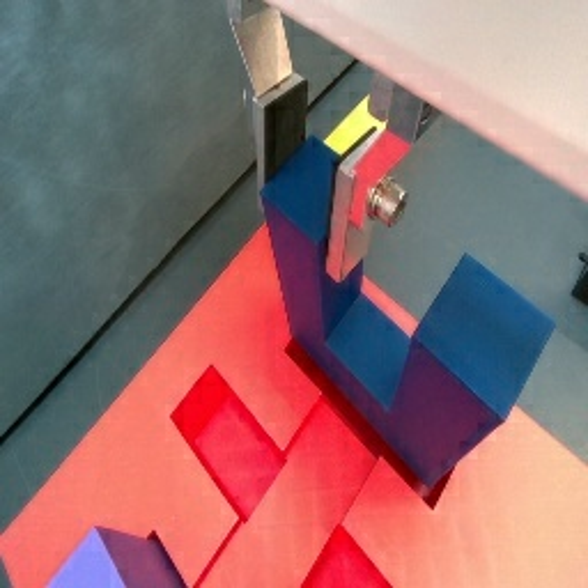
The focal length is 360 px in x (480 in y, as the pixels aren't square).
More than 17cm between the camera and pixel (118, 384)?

yes

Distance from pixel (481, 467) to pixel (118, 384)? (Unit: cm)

~25.6cm

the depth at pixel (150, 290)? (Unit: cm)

~31.9cm

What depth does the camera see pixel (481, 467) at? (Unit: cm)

~18.4cm

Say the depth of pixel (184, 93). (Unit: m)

~0.321m

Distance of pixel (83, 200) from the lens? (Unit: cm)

~28.9cm

